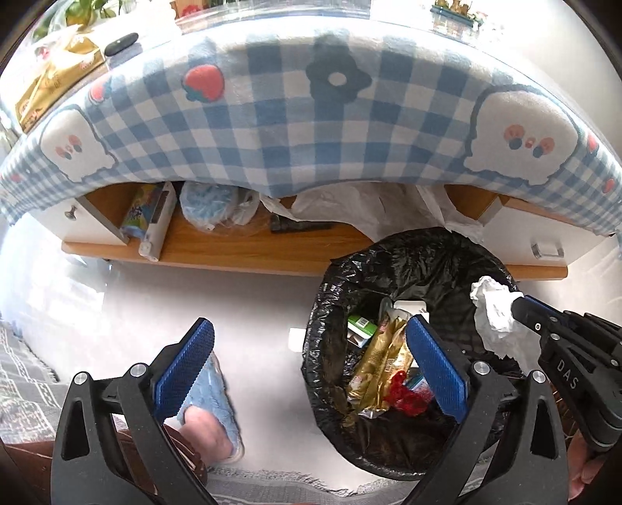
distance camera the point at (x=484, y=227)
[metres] Depth: 0.237 metres.
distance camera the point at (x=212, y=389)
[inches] 14.8 inches or so.
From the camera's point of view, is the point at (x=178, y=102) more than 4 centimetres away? yep
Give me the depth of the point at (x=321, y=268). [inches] The depth is 13.6 inches.
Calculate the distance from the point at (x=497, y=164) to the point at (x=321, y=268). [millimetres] Looks like 268 millimetres.
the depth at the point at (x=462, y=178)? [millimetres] 140 millimetres from the camera.
